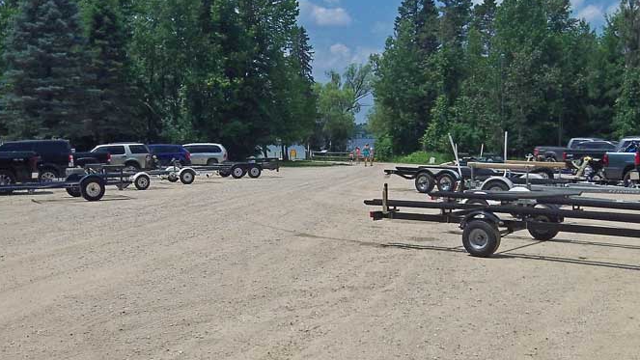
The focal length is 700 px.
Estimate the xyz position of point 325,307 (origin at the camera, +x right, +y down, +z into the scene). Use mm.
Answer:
(66, 1476, 8075)

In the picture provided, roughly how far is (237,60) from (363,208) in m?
42.3

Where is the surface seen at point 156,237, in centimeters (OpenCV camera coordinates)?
(-319, 113, 1354)

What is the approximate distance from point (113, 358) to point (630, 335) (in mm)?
5036

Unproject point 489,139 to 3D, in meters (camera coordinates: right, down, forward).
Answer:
(16.94, -4.05, 69.93)

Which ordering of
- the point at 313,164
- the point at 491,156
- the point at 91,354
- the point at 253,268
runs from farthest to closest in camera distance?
the point at 313,164 → the point at 491,156 → the point at 253,268 → the point at 91,354

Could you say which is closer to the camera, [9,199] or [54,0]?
[9,199]

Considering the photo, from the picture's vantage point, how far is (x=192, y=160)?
41.7 meters

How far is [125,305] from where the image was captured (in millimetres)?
8079

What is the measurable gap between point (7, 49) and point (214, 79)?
1630cm

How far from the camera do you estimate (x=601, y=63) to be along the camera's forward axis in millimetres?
68696

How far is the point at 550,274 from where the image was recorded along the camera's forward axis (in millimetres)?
10074

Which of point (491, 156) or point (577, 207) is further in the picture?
point (491, 156)

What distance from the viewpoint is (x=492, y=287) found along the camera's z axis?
9224 millimetres

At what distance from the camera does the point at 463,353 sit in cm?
640

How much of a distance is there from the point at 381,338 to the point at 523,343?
135 cm

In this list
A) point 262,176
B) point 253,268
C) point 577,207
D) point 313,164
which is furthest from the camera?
point 313,164

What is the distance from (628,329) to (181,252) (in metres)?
7.20

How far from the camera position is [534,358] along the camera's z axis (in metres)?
6.30

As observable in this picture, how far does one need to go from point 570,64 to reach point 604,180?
4789 cm

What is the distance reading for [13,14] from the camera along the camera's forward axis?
4850cm

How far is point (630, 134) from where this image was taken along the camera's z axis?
201 feet
